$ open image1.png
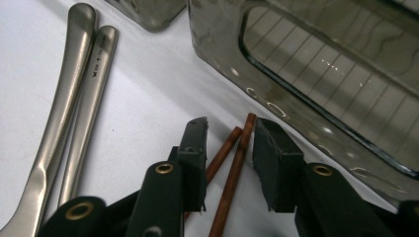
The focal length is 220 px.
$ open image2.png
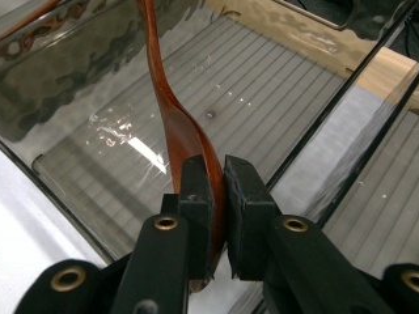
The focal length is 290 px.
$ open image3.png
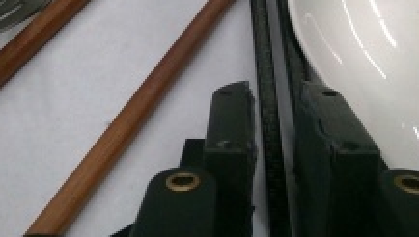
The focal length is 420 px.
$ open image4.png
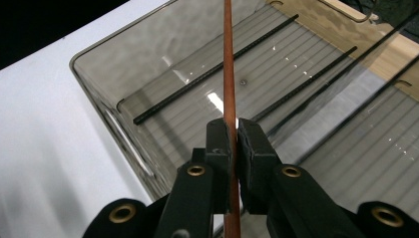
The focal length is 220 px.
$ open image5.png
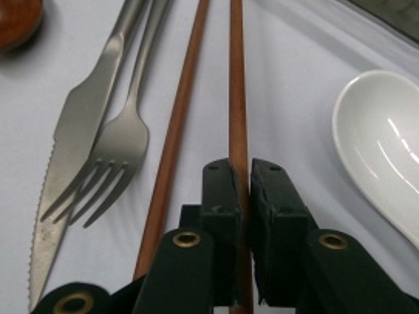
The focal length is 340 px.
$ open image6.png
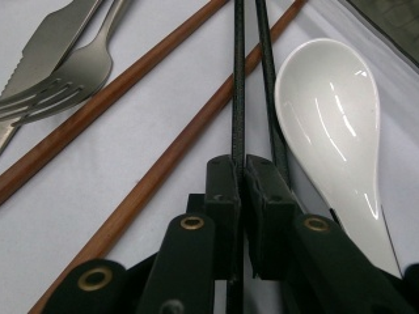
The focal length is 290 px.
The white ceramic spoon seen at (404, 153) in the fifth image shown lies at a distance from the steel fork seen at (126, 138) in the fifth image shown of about 4.5 inches.
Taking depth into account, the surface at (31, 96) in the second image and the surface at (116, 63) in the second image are 2.8 inches apart.
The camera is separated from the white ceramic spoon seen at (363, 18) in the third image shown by 4.9 inches.
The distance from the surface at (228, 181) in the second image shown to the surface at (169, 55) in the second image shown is 8.3 inches.
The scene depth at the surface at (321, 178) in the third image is 2.9 inches.
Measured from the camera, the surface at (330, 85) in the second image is 10.4 inches away.
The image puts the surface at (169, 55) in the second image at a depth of 10.6 inches.
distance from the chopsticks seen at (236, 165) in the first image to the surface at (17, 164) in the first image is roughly 4.6 inches
